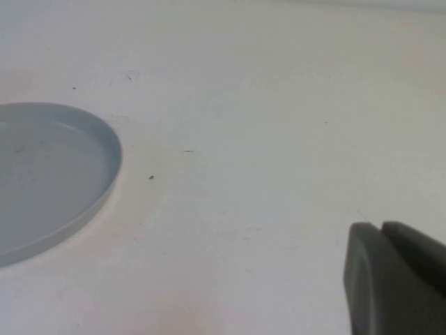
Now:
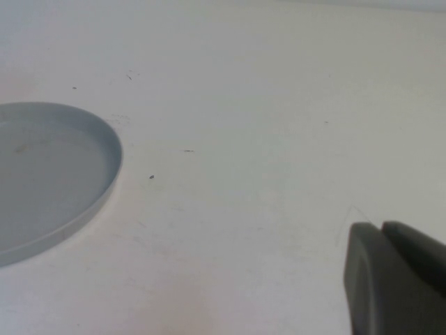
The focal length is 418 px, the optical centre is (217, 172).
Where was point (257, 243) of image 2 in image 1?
[257, 244]
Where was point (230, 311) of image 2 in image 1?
[230, 312]
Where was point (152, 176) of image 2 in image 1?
[151, 177]
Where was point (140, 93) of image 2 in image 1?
[139, 93]
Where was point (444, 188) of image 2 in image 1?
[443, 189]
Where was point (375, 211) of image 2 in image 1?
[375, 211]
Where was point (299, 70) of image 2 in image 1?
[298, 70]
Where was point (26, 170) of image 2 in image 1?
[25, 170]
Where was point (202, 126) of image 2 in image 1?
[202, 127]
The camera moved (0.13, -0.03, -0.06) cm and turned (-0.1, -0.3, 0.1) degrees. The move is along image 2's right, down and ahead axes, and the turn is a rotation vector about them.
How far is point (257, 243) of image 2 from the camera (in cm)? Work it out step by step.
Match in image 1: (257, 244)
Lens distortion: small
Without the rotation = (257, 244) rotated by (0.1, 0.3, -0.1) degrees = (259, 243)
Disparity in x = 259 - 257 = 2 px, too small to triangulate
Estimated depth: about 28.7 cm
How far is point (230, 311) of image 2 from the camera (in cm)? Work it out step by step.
Match in image 1: (230, 312)
Lens distortion: small
Without the rotation = (230, 312) rotated by (0.1, 0.3, -0.1) degrees = (232, 311)
Disparity in x = 232 - 230 = 2 px, too small to triangulate
Estimated depth: about 24.7 cm
